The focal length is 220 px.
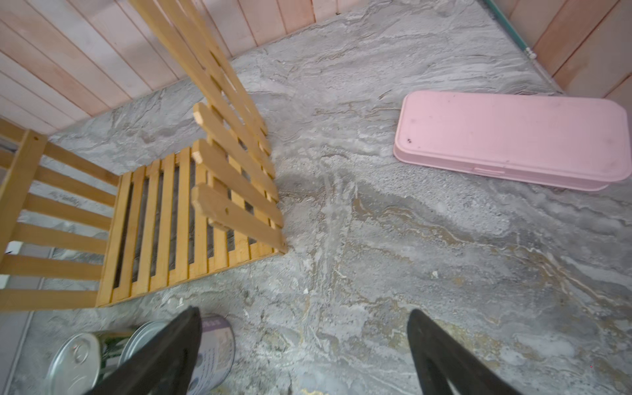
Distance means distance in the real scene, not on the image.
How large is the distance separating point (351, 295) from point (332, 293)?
2.1 centimetres

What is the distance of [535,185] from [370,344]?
0.783 feet

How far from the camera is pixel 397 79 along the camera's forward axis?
0.343m

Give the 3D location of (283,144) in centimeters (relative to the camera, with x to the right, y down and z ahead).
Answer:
(-3.2, -7.5, 35.7)

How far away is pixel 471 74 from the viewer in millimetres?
310

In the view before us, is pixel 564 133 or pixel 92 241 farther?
pixel 92 241

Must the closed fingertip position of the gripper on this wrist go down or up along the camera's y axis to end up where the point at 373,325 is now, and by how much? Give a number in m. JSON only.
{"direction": "down", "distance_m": 0.080}

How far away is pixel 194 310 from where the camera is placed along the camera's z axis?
0.283 ft

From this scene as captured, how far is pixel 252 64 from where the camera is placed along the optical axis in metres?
0.460

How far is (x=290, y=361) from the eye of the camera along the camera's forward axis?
9.65 inches

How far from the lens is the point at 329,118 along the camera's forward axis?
1.153 ft

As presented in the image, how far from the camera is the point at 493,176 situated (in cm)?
24.8

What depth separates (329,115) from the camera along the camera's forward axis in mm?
354

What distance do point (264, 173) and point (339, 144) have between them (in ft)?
0.400

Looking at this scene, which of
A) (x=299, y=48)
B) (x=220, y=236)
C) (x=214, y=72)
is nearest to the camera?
(x=214, y=72)

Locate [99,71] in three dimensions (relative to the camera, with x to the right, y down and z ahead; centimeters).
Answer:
(-47.6, -26.9, 51.7)

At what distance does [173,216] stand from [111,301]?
135mm

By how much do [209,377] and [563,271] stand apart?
35.7cm

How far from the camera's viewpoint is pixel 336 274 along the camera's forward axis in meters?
0.264

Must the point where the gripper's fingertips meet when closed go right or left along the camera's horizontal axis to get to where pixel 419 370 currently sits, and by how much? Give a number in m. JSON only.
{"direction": "right", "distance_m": 0.046}

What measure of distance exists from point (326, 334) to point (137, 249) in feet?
1.044

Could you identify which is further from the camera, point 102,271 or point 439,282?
point 102,271

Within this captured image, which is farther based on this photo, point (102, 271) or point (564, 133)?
point (102, 271)

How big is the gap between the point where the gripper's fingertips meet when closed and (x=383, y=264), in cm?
18.5

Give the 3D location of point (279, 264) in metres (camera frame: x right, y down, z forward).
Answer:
(-0.031, 0.085, 0.288)

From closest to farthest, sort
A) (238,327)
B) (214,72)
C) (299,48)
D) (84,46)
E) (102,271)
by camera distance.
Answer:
(214,72) < (238,327) < (102,271) < (299,48) < (84,46)

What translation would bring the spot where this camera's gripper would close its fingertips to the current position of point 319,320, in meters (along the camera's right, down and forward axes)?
(0.018, 0.083, 0.157)
